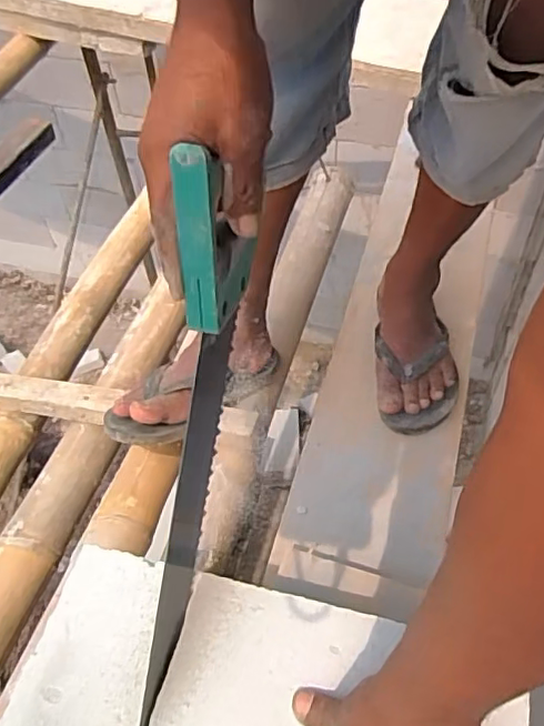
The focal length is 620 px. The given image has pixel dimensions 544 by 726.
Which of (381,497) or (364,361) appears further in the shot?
(364,361)

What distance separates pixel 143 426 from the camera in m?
0.678

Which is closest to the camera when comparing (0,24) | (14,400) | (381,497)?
(381,497)

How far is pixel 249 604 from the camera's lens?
0.470 m

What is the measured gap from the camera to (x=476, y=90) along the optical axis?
0.517m

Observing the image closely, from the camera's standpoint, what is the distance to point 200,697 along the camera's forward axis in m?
0.429

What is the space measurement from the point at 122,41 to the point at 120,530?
1.260 m

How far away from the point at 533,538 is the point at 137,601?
0.364 meters

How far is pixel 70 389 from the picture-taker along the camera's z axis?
2.644 feet

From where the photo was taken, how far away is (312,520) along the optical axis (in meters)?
0.706

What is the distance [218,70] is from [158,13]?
129.4 cm

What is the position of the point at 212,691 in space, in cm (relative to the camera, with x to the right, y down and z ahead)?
(-4.3, 23.6, 43.2)

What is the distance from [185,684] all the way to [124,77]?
238.7 centimetres

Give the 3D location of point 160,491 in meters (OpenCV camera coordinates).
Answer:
(-0.138, 0.160, 0.757)

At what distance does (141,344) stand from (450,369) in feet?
1.413

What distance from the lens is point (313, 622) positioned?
46.1 cm

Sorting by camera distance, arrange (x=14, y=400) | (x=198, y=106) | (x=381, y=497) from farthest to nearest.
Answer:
(x=14, y=400)
(x=381, y=497)
(x=198, y=106)

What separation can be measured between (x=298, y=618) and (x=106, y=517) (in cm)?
33.2

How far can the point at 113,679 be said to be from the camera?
17.19 inches

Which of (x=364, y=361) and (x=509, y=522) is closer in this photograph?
(x=509, y=522)

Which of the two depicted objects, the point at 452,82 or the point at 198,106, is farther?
the point at 452,82

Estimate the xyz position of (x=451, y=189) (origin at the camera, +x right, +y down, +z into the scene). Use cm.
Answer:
(18.3, -17.7, 64.5)

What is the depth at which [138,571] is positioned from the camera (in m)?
0.488
